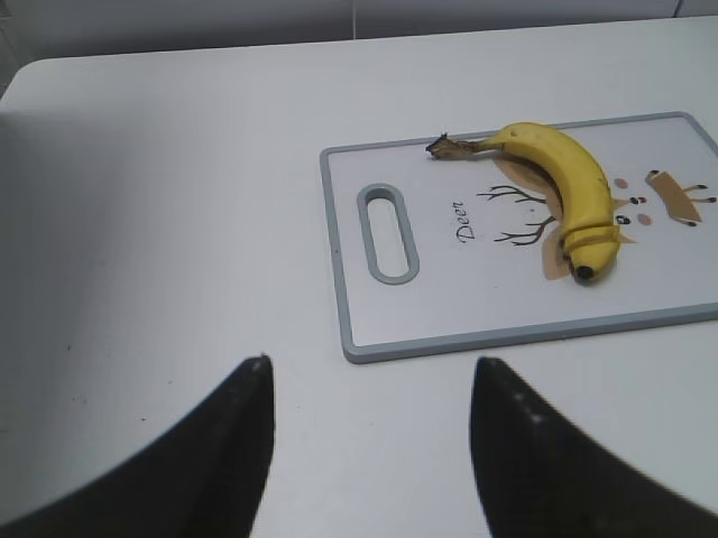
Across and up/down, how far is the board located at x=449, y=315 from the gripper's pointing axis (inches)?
The gripper should go 2.3in right and 4.4in down.
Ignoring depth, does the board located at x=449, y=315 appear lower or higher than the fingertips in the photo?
In the photo, the board located at x=449, y=315 appears higher than the fingertips.
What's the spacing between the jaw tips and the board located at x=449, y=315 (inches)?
About 11.3in straight-line.
